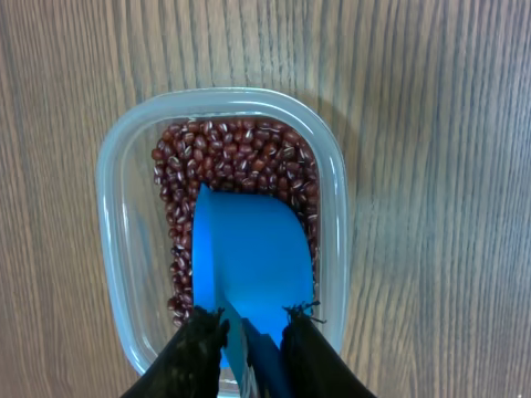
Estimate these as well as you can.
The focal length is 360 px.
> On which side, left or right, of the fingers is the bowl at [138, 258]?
Left.
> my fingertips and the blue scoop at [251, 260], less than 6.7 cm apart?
Yep.
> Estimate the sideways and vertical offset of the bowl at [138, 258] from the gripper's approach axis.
Left by 6.3 cm; down by 3.8 cm.
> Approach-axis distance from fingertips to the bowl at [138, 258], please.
Roughly 8.8 cm.
